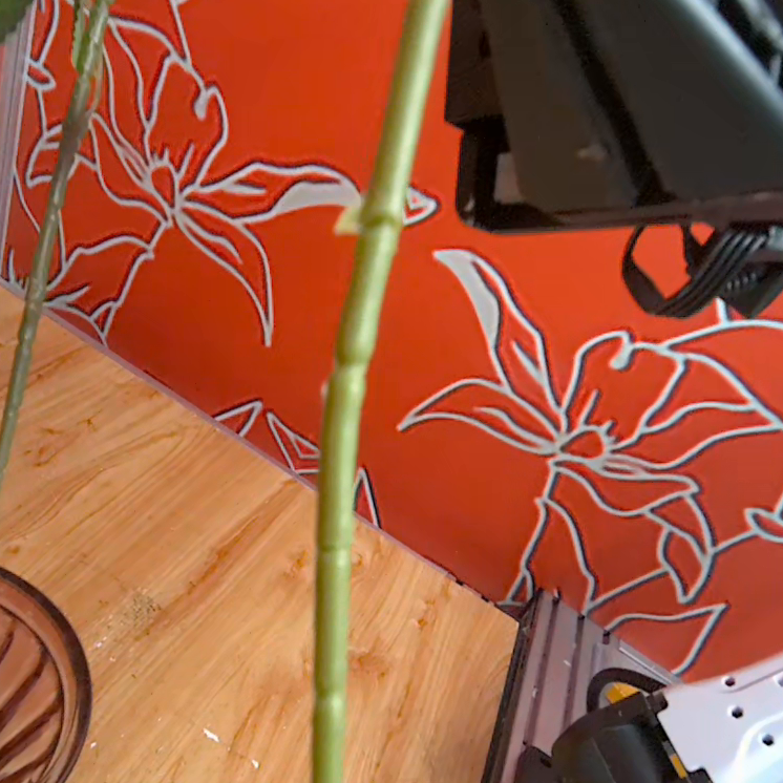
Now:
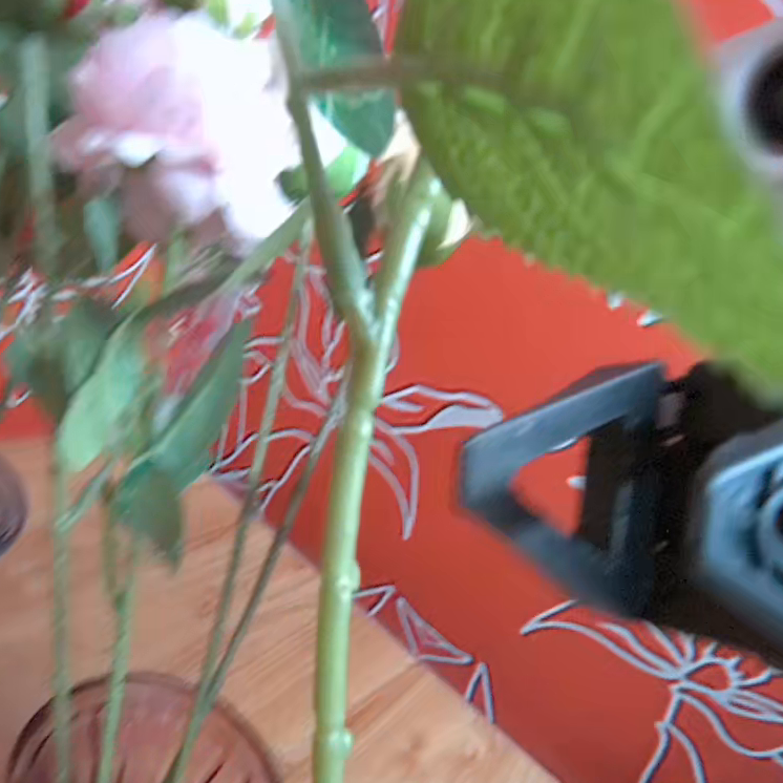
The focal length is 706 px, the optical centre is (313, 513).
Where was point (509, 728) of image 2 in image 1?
[393, 530]
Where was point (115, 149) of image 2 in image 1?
out of view
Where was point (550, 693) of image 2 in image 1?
[431, 487]
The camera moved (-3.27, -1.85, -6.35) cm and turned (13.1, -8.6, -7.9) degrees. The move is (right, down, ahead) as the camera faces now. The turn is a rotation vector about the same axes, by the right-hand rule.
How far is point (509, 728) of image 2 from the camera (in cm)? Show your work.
Match in image 1: (393, 530)
Lens distortion: small, but non-square pixels can throw off triangulation
Depth by eye ≈ 80.5 cm
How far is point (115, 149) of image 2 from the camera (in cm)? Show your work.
Match in image 1: out of view, so can't triangulate
Depth by eye ≈ 20.7 cm
